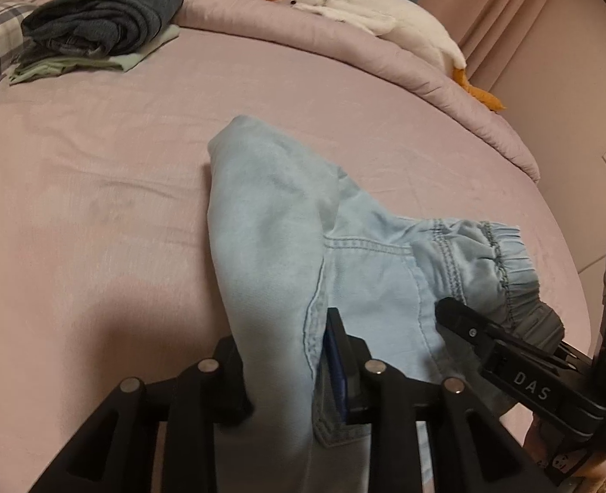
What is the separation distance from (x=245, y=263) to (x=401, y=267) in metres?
0.11

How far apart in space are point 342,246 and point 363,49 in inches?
19.59

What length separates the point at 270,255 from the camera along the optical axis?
10.2 centimetres

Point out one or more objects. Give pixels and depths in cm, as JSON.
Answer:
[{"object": "pants", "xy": [275, 244], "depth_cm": 10.4}, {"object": "bed", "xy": [78, 209], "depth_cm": 12.2}]

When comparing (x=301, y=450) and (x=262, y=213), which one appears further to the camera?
(x=262, y=213)

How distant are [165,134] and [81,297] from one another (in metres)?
0.14

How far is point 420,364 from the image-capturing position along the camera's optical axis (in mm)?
143

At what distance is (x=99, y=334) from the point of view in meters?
0.10

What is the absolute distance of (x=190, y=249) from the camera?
0.14 meters

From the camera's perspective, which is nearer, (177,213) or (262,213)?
(262,213)

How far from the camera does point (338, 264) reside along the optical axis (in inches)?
5.78

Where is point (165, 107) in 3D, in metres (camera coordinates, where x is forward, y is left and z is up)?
(0.199, 0.128, 0.132)

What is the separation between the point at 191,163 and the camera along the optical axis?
6.82 inches

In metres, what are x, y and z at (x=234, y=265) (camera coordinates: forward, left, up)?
(0.101, 0.027, -0.007)

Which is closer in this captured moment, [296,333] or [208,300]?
[296,333]

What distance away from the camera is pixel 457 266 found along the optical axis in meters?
0.16

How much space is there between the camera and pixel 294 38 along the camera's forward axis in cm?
38.9

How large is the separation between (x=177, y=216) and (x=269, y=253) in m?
0.08
